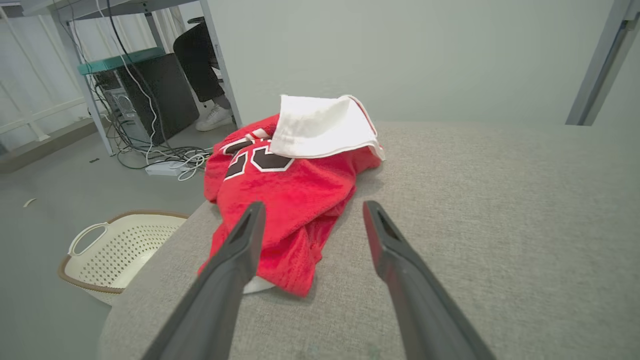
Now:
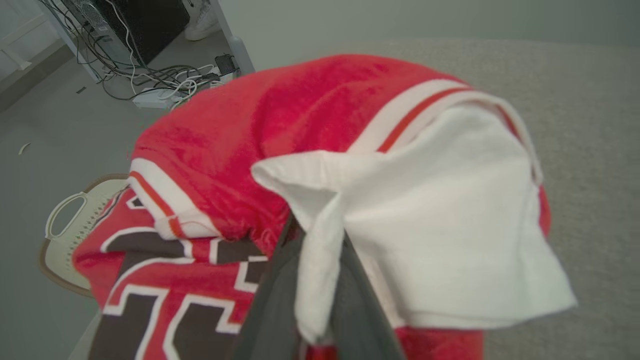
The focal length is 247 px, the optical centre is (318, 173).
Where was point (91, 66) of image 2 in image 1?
[110, 142]
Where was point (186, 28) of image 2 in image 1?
[197, 122]
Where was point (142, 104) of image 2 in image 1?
[154, 172]
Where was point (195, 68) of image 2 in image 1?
[202, 149]
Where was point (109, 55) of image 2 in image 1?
[128, 135]
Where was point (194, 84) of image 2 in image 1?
[202, 158]
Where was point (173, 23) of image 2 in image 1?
[187, 117]
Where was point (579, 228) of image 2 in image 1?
[400, 165]
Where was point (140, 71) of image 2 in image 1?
[154, 148]
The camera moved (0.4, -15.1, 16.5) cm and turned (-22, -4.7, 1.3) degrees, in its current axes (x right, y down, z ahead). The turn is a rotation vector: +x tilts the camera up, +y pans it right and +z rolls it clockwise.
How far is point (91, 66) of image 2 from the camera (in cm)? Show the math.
In image 1: (110, 142)
Lens distortion: too large to triangulate
Depth by eye ≈ 117.3 cm
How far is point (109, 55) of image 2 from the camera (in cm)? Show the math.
In image 1: (128, 135)
Lens distortion: too large to triangulate
Depth by eye ≈ 114.0 cm
